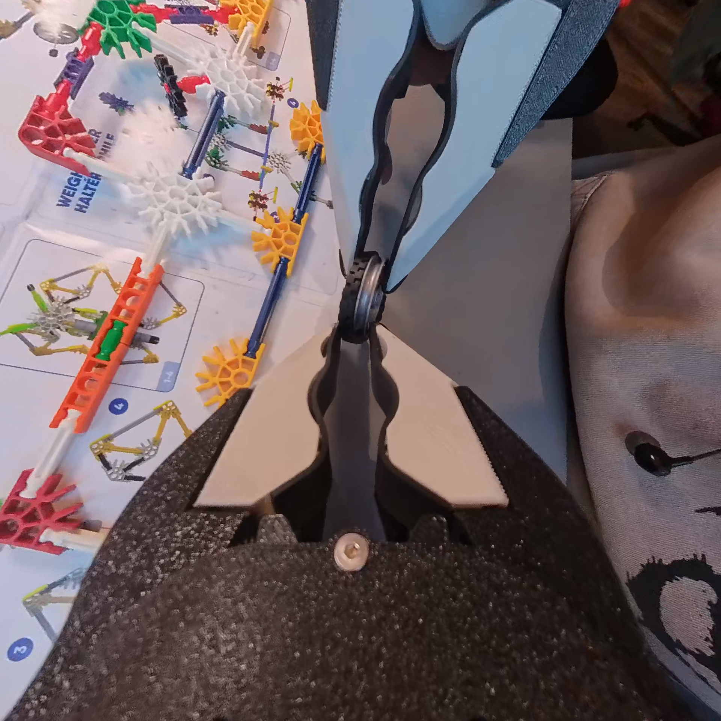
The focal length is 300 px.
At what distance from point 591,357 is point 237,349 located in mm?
186

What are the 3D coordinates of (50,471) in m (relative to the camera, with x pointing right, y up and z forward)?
(-0.115, -0.041, 0.113)

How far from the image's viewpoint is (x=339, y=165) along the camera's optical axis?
0.12 m

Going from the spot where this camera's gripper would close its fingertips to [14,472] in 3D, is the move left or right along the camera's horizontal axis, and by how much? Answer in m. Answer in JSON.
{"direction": "left", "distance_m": 0.131}

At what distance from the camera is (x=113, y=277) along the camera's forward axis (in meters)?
0.14

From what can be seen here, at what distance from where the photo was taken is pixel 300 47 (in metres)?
0.19

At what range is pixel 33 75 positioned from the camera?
0.469ft

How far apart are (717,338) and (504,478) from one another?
0.479 ft

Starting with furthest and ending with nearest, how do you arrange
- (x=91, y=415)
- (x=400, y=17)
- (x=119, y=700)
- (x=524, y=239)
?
(x=524, y=239) → (x=91, y=415) → (x=400, y=17) → (x=119, y=700)

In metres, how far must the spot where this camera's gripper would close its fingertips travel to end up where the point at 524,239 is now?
0.15

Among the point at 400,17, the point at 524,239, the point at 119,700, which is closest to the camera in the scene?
the point at 119,700

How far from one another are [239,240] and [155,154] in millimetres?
58

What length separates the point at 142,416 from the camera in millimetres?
130

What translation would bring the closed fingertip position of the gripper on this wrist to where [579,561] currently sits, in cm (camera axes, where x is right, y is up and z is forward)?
(4.0, -5.1, -9.8)

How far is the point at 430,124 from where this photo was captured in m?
0.21

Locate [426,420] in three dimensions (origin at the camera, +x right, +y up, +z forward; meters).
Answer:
(0.018, -0.017, 0.084)

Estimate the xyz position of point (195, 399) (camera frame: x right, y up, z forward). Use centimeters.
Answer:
(-7.5, -1.8, 13.7)

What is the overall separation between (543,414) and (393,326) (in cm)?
10.9

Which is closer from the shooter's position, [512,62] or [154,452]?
[512,62]

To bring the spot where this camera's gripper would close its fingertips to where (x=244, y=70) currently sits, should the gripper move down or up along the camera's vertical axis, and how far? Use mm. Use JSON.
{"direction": "up", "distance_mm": 142}

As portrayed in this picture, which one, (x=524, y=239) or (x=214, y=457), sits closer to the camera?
(x=214, y=457)

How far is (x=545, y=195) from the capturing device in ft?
0.74

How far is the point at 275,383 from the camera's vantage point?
9.7cm

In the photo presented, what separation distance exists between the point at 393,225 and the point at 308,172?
0.185 feet

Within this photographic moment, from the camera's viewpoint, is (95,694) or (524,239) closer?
(95,694)

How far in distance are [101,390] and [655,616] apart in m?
0.27

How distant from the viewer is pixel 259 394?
0.09 metres
